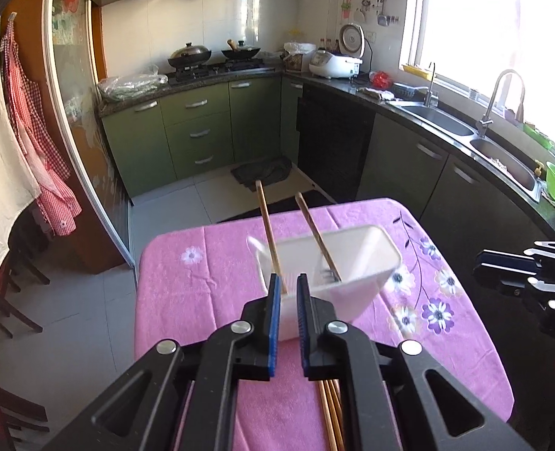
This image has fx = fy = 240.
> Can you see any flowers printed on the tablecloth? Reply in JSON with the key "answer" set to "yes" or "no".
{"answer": "yes"}
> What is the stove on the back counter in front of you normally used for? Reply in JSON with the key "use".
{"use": "cooking food"}
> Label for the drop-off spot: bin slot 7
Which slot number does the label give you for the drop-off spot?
The label gives slot 7.
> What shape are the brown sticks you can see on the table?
long and thin
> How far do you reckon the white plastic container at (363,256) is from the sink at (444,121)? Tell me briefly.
Around 118 centimeters.
